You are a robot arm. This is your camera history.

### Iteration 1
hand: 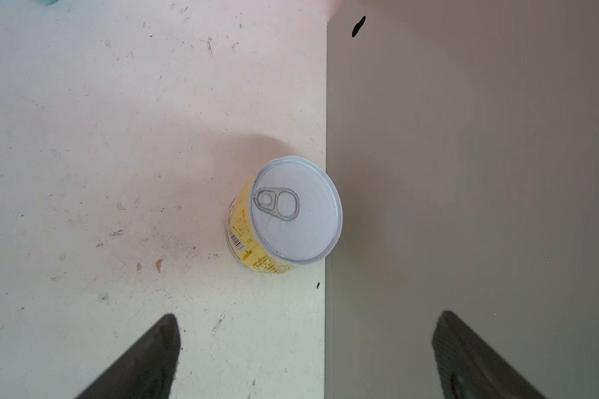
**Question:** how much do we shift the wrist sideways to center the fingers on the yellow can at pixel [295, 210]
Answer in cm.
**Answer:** left: 0.5 cm


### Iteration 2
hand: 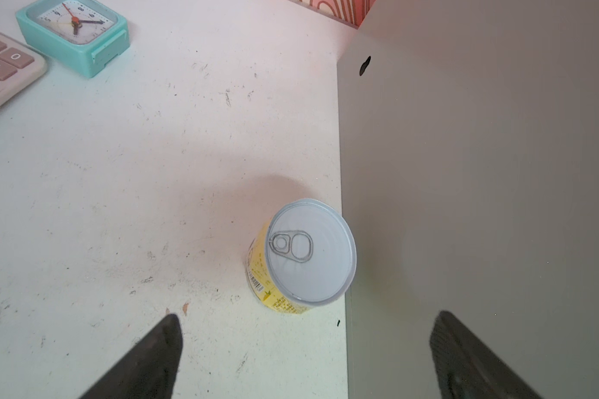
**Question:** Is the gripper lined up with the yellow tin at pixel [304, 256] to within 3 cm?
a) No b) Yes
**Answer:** a) No


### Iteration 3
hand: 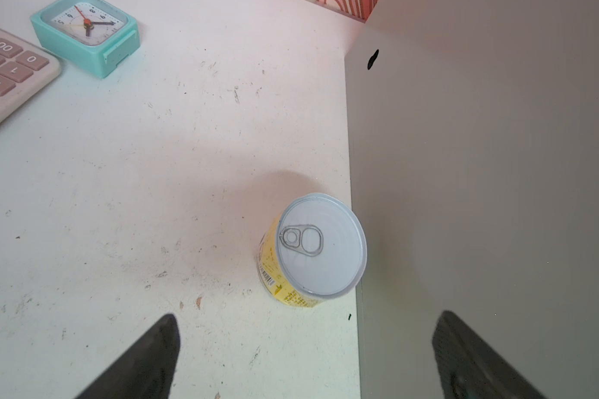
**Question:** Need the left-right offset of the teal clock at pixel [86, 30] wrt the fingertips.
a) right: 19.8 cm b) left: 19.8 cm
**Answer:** b) left: 19.8 cm

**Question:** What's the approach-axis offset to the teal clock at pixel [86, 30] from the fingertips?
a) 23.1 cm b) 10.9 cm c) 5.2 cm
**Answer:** a) 23.1 cm


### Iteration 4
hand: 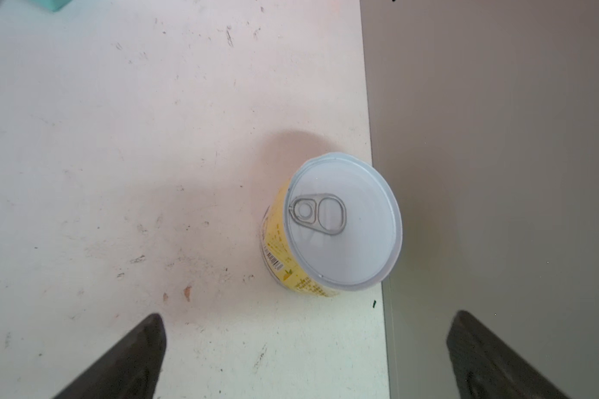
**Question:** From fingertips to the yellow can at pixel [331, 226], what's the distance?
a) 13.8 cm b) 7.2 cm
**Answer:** b) 7.2 cm

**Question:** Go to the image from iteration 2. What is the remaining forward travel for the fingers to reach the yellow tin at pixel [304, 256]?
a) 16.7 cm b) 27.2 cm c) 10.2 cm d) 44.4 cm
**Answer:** c) 10.2 cm

